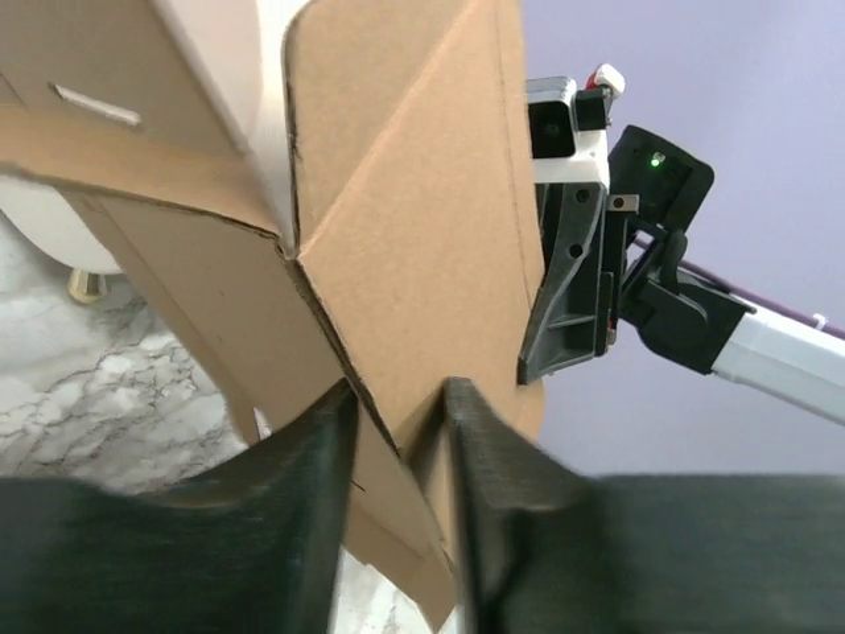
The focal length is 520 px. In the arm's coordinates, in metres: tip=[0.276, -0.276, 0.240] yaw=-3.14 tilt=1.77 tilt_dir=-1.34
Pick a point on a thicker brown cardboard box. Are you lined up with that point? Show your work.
Thicker brown cardboard box: pixel (403, 291)
Spot straight below the gripper: below the picture
Offset right in the picture ≈ -0.025 m
Offset up in the picture ≈ -0.005 m (measured in the arm's xy plane; from this camera angle, the point appears above the landing spot)
Picture right, in the arm's axes = (cos(yaw), sin(yaw)) = (cos(-3.14), sin(-3.14)) = (-1.000, -0.002)
Picture up, in the arm's axes = (-sin(yaw), cos(yaw)) = (0.002, -1.000)
Move = offset right * picture right + offset up * picture up = -0.025 * (-1.000, -0.002) + (-0.005) * (0.002, -1.000) = (0.025, 0.005) m
Target = tip + move = (0.276, -0.276) + (0.025, 0.005) = (0.301, -0.271) m
Distance to move = sqrt(0.025^2 + 0.005^2) = 0.025 m
Lined up (within 0.02 m)? 0.025 >= 0.02, so no
